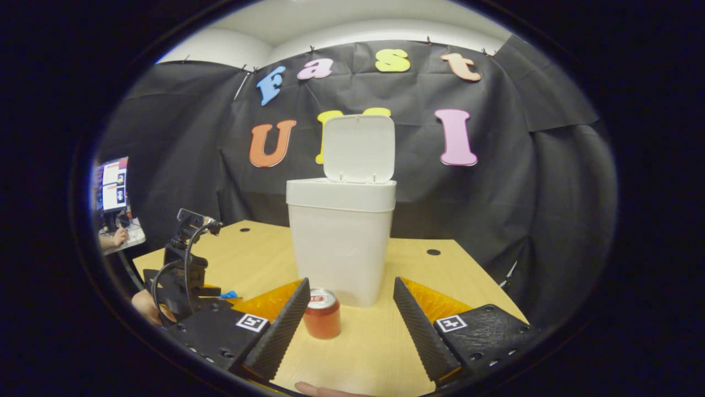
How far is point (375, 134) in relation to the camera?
0.418 meters

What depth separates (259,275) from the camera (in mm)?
406

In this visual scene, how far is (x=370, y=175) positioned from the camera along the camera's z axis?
0.457 metres

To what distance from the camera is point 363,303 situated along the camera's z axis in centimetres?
32.2

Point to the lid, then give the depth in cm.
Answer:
(359, 148), 44.1 cm

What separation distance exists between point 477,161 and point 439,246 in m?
0.448

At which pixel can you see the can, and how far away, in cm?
(323, 321), 20.7 cm

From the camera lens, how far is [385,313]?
0.305 meters

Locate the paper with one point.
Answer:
(229, 295)

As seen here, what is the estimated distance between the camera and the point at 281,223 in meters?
0.880

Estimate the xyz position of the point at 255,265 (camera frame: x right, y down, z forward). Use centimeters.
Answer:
(-31.0, 21.9, 45.6)

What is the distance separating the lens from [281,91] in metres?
0.812

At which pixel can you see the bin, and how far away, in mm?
(341, 248), 297 mm

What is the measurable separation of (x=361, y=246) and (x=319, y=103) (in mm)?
868

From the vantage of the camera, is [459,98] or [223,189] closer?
[459,98]

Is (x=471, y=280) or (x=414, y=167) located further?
(x=414, y=167)

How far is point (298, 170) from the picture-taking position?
826 millimetres

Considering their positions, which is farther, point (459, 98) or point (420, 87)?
point (420, 87)

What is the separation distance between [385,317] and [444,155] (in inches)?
26.93

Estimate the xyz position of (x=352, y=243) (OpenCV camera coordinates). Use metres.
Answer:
(-0.003, 0.076, 0.289)

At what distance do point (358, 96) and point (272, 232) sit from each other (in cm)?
86.6
